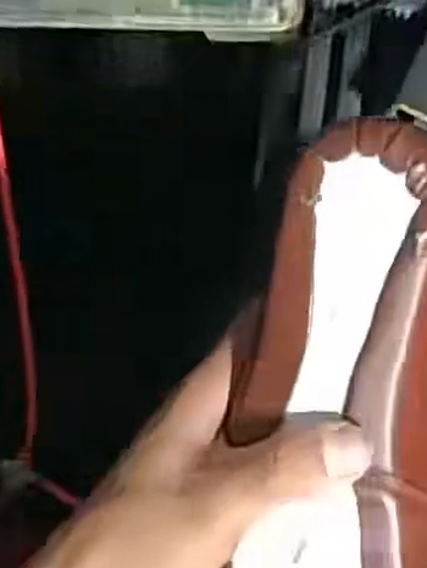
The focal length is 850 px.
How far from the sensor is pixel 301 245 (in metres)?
0.33

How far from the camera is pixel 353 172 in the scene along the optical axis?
0.32m

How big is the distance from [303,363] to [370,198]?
0.07 metres

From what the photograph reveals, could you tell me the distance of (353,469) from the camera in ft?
1.04

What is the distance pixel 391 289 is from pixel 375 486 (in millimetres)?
76

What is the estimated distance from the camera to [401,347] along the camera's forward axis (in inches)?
12.93

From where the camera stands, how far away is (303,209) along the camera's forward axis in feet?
1.08

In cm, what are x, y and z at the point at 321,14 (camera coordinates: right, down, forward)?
(13.4, -33.5, 103.2)

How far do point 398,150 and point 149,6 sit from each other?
11.77 inches

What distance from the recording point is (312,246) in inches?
13.10

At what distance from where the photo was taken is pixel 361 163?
12.67 inches

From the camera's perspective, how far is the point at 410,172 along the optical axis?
12.51 inches

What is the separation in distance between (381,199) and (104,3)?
1.029 feet

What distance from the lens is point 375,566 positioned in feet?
1.09

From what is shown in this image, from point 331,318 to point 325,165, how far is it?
0.06 metres

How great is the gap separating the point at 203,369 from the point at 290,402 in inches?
1.81

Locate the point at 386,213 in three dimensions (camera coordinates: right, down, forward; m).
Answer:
(0.066, -0.027, 0.321)

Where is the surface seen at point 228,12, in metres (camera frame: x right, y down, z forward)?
(0.010, -0.172, 0.535)
